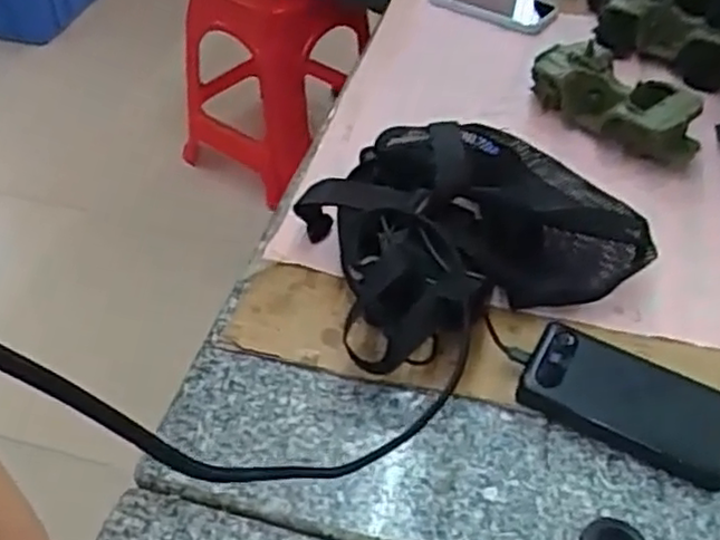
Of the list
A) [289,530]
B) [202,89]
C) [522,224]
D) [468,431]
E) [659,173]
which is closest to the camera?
[289,530]

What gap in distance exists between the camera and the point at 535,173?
65.1 cm

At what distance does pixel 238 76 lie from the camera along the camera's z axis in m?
2.178

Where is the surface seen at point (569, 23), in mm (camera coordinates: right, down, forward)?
(309, -362, 1130)

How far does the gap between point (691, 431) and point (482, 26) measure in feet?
2.634

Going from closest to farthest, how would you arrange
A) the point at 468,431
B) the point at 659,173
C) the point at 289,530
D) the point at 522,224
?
the point at 289,530
the point at 468,431
the point at 522,224
the point at 659,173

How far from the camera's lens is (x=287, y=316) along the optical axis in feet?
2.142

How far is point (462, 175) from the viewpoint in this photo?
25.73 inches

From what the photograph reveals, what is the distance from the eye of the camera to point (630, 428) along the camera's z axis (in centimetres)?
56.6

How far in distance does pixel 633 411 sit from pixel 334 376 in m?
0.228

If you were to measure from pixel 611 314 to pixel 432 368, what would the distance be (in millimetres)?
178

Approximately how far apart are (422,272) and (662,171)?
1.236 ft

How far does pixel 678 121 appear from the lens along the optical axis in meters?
0.784

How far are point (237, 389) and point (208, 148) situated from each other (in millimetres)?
1500

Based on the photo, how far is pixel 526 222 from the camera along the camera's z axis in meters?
0.658

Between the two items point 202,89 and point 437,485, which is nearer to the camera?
point 437,485

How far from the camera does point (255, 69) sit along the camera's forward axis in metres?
2.175

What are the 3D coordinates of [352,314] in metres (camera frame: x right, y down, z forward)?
(-0.006, 0.035, 0.603)

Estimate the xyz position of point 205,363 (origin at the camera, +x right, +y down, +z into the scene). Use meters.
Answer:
(-0.123, 0.075, 0.614)

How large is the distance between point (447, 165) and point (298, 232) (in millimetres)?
153

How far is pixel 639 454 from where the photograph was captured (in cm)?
56.9

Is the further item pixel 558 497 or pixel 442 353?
pixel 442 353

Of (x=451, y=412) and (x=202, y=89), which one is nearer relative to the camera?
(x=451, y=412)
